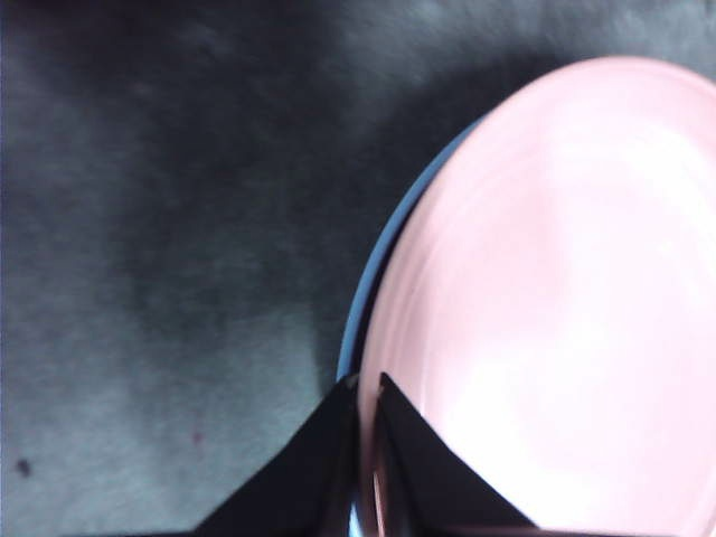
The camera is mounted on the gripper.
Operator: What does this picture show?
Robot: A close-up from above shows a pale pink plate resting over a blue-rimmed dish on a dark mottled surface, with dark gripper tips at the bottom edge.
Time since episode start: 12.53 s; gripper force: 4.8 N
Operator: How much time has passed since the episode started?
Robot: 12.53 s have passed since the episode started.
Operator: At what distance from the camera does point (167,18) appear? [centimeters] Just the number.
Robot: 14
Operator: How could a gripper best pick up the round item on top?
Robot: Pinch it by its rim
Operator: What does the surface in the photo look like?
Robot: Dark, mottled grey
